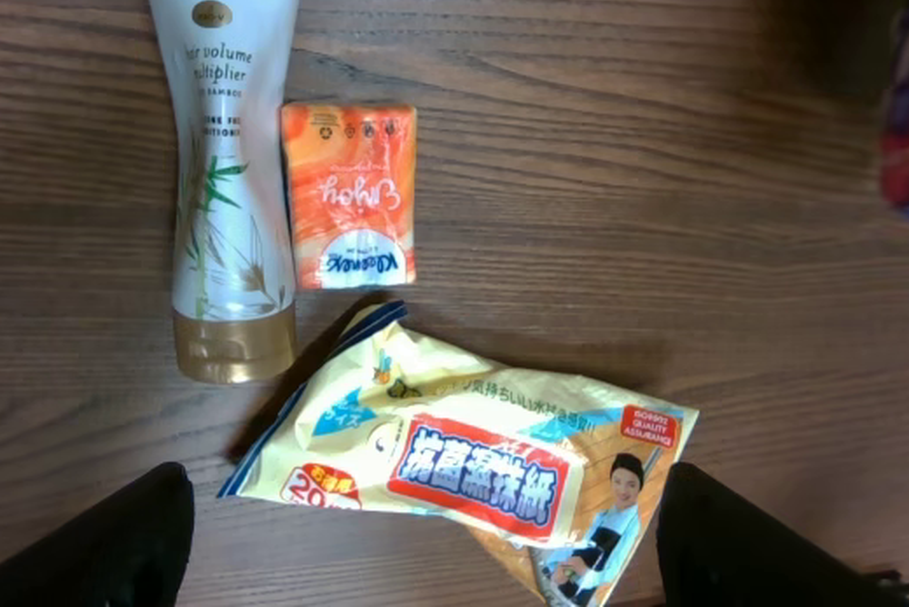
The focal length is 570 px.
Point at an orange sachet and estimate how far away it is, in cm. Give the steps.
Position in the image: (350, 144)
Edges: (348, 107), (348, 287)
Apparent size = 287 - 107 = 180 px
Actual size ≈ 7.3 cm
Distance from the camera = focal length · actual size / apparent size = 570 · 7.3 / 180 = 23.1 cm
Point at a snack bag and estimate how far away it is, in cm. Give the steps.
Position in the image: (423, 431)
Edges: (296, 393), (647, 522)
Apparent size = √((647 - 296)² + (522 - 393)²) = 374 px
Actual size ≈ 18.7 cm
Distance from the camera = focal length · actual size / apparent size = 570 · 18.7 / 374 = 28.5 cm
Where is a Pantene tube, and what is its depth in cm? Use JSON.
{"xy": [222, 14], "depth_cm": 17.4}
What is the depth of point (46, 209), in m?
0.23
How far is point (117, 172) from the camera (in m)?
0.23
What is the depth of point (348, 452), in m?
0.26
